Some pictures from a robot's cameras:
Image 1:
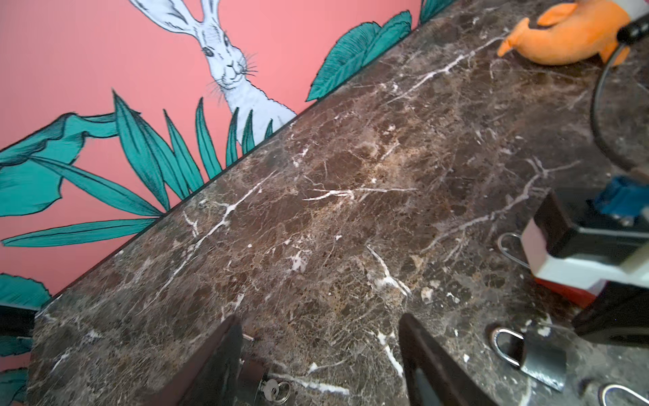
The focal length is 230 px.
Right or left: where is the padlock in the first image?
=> right
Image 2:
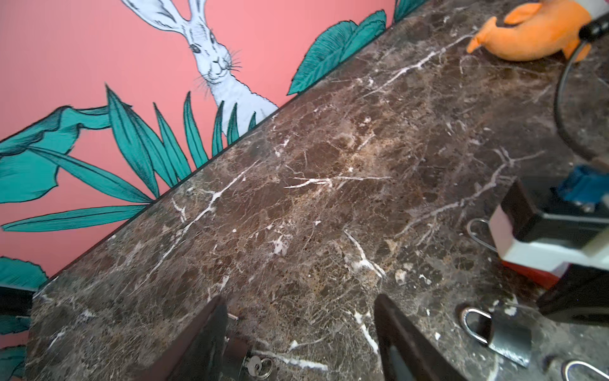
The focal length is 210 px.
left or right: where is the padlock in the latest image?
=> right
